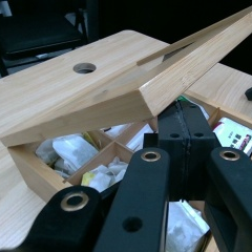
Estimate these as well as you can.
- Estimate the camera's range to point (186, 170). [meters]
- 0.085 m
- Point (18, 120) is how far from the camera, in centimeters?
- 39.6 cm
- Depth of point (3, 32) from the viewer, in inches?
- 46.2 in
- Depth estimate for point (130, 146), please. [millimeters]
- 288 mm
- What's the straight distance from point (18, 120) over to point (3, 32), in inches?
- 38.6 in
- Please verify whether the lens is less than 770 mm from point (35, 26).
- no
